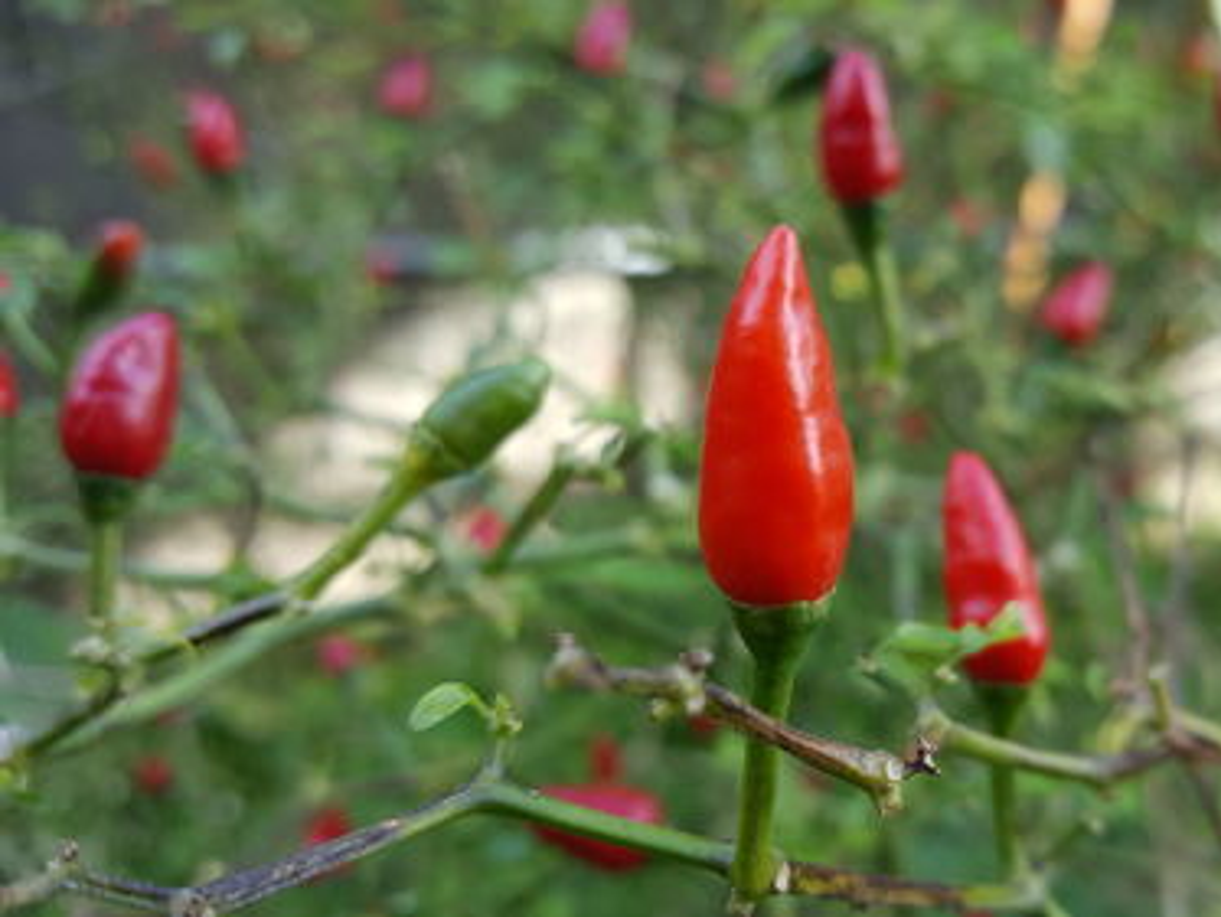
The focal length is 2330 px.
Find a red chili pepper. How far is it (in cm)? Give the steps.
Pixel: (775, 442)
Edges: (775, 230), (775, 605)
Apparent span = 605 - 230 = 375 px
Real span ≈ 2.4 cm
Distance = focal length · real span / apparent span = 2330 · 2.4 / 375 = 14.9 cm
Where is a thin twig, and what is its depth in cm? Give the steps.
Pixel: (742, 719)
Edges: (556, 651), (938, 771)
Apparent span = √((938 - 556)² + (771 - 651)²) = 400 px
Real span ≈ 2.4 cm
Distance = focal length · real span / apparent span = 2330 · 2.4 / 400 = 14.0 cm
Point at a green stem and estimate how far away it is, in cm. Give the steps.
Pixel: (207, 673)
Edges: (1, 761), (386, 598)
Apparent span = √((386 - 1)² + (761 - 598)²) = 418 px
Real span ≈ 3.4 cm
Distance = focal length · real span / apparent span = 2330 · 3.4 / 418 = 19.0 cm
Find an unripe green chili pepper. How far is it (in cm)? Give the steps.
Pixel: (439, 455)
Edges: (295, 595), (537, 360)
Apparent span = √((537 - 295)² + (595 - 360)²) = 337 px
Real span ≈ 2.5 cm
Distance = focal length · real span / apparent span = 2330 · 2.5 / 337 = 17.3 cm
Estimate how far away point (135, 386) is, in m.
0.188
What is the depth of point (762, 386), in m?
0.151
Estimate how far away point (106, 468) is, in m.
0.188
